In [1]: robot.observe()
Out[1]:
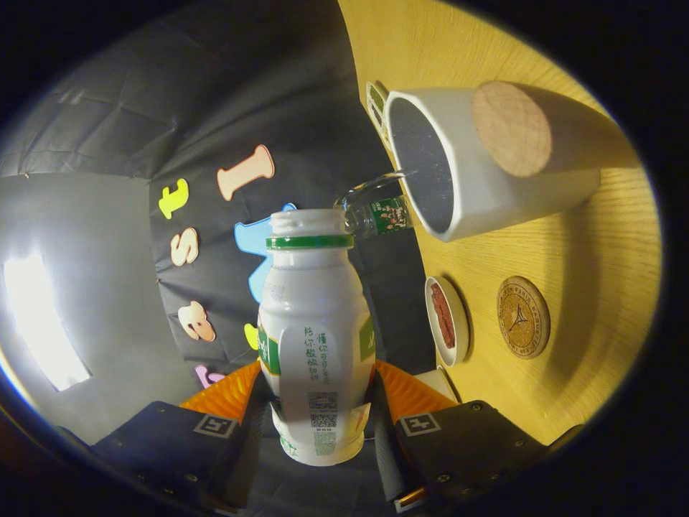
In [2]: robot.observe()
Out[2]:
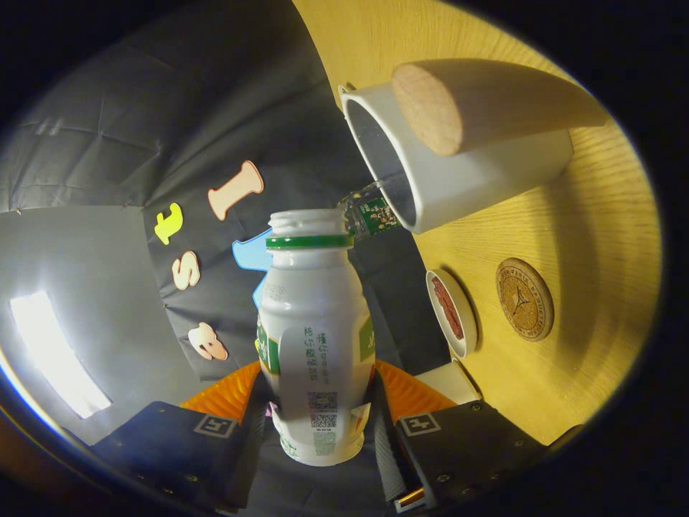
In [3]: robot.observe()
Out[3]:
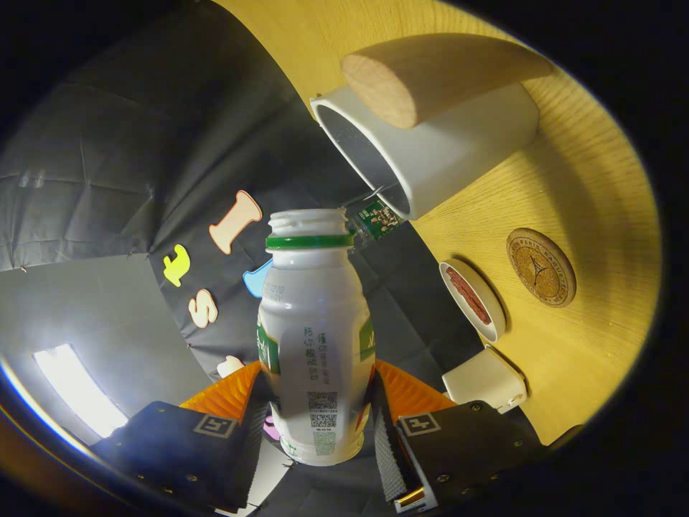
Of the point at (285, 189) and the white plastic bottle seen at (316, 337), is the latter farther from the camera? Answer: Nope
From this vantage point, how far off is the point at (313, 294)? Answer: 3.5 inches
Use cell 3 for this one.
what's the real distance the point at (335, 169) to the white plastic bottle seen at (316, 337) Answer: 32.0 inches
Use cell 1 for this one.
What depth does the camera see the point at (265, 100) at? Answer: 25.9 inches
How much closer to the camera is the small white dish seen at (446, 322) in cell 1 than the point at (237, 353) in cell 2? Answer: 19.3 inches
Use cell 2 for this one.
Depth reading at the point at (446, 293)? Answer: 16.3 inches
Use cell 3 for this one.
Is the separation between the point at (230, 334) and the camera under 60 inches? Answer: Yep
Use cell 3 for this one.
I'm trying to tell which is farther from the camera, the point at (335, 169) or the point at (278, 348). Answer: The point at (335, 169)
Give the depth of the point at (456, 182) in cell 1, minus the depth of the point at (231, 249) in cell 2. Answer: -31.9 inches
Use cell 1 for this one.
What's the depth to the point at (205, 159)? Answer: 32.8 inches
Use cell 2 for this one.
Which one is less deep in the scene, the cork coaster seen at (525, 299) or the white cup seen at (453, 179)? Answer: The white cup
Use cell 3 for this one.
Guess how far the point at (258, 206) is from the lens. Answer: 34.1 inches
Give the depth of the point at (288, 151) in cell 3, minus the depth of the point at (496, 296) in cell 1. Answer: 22.0 inches
